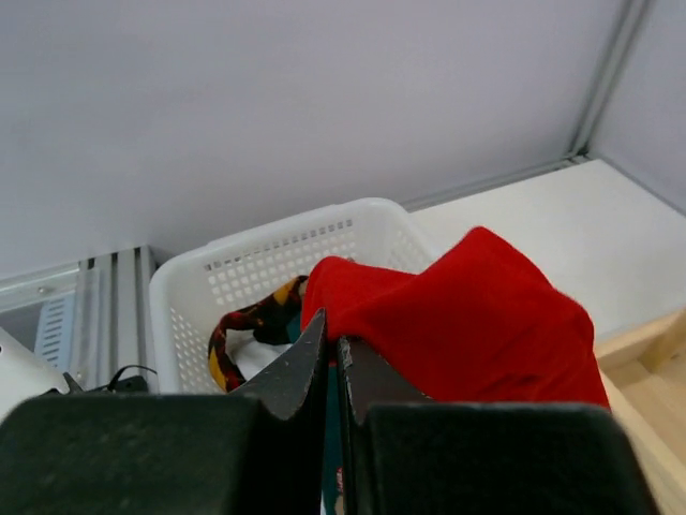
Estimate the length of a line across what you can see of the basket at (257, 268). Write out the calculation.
True size ≈ 27.0 cm
Opposite edges: (154, 348), (398, 204)
Apparent size = √((398 - 154)² + (348 - 204)²) = 283 px
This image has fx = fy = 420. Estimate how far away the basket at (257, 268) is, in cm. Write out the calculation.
Distance from the camera = focal length · true size / apparent size = 420 · 27.0 / 283 = 40.1 cm
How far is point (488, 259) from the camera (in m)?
0.142
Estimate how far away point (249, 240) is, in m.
0.425
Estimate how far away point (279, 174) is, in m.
0.573
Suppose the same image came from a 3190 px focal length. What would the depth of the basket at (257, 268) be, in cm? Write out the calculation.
Distance from the camera = focal length · true size / apparent size = 3190 · 27.0 / 283 = 304.3 cm
